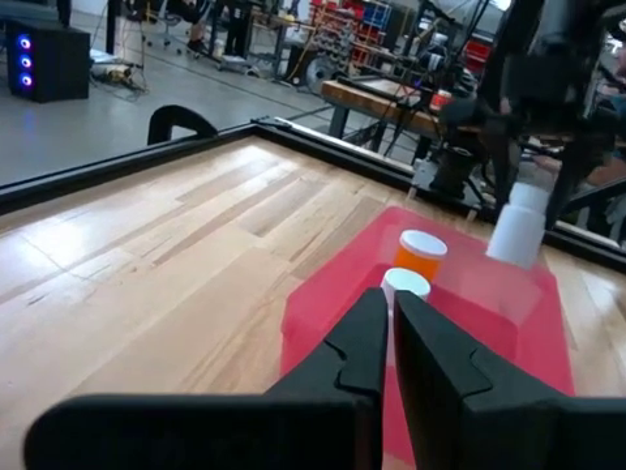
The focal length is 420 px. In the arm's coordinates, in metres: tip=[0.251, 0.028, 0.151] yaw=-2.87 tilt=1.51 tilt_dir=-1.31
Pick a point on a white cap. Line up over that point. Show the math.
White cap: pixel (420, 242)
Where the gripper would land: below the picture
Gap right in the picture ≈ 0.075 m
Gap up in the picture ≈ 0.270 m
Picture right, in the arm's axes = (cos(yaw), sin(yaw)) = (cos(-2.87), sin(-2.87)) = (-0.963, -0.268)
Picture up, in the arm's axes = (-sin(yaw), cos(yaw)) = (0.268, -0.963)
Move = gap right × picture right + gap up × picture up = 0.075 × (-0.963, -0.268) + 0.270 × (0.268, -0.963) = (0.000, -0.280) m
Target = tip + move = (0.251, 0.028) + (0.000, -0.280) = (0.251, -0.252) m
Distance to move = √(0.000² + (-0.280)²) = 0.280 m
Already lined up (within 0.02 m)? 0.280 ≥ 0.02, so no
